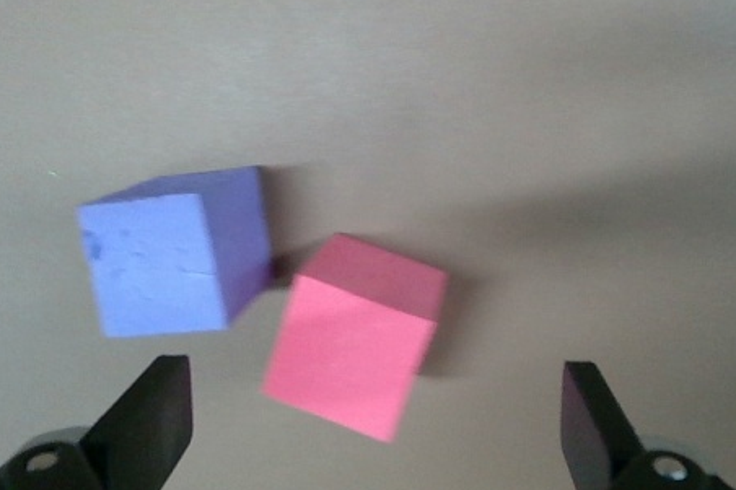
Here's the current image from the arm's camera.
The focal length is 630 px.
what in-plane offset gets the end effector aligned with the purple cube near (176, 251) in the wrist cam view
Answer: Left 9.2 centimetres, then up 1.2 centimetres.
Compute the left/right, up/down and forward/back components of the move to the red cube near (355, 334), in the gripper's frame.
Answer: Left 1.5 centimetres, then down 2.1 centimetres, then forward 9.6 centimetres.
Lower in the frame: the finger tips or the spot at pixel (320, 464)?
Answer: The spot at pixel (320, 464).
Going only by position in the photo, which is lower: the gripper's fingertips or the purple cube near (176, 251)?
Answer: The gripper's fingertips.
